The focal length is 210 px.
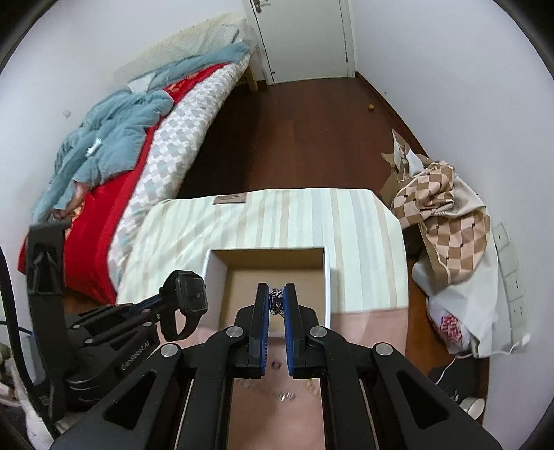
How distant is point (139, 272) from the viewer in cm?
40.2

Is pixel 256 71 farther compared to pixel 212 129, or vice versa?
pixel 256 71

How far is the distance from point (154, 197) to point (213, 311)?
0.395m

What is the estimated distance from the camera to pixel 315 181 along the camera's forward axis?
103.3cm

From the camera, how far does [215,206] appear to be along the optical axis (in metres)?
0.441

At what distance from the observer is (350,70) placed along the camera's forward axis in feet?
5.239

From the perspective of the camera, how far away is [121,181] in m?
0.535

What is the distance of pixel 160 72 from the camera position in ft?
4.528

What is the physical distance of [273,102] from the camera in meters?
1.574

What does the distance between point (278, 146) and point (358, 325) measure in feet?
3.817

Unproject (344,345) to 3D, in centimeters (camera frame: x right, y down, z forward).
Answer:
(2.4, 3.9, 6.6)

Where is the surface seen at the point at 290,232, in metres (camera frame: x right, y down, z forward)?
(0.027, -0.005, 0.381)

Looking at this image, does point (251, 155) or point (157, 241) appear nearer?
point (157, 241)

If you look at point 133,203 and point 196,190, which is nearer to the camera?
point 133,203

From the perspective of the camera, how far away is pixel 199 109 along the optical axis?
0.774 m

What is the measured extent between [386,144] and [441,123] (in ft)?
1.424

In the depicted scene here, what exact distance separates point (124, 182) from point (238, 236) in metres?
0.451

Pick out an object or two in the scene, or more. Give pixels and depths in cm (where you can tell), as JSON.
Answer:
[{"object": "white bag", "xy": [464, 305]}, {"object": "white door", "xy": [305, 37]}, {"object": "brown-and-cream checked cloth", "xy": [446, 215], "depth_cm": 52.2}]
